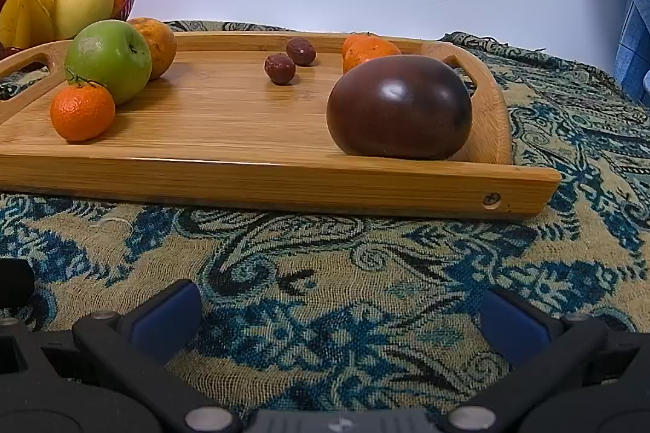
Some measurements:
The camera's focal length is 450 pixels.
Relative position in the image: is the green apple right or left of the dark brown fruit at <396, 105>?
left
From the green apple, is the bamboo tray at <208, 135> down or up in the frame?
down
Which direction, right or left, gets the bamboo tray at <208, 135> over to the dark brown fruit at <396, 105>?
right
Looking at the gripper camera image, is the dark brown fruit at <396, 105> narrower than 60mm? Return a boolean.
true
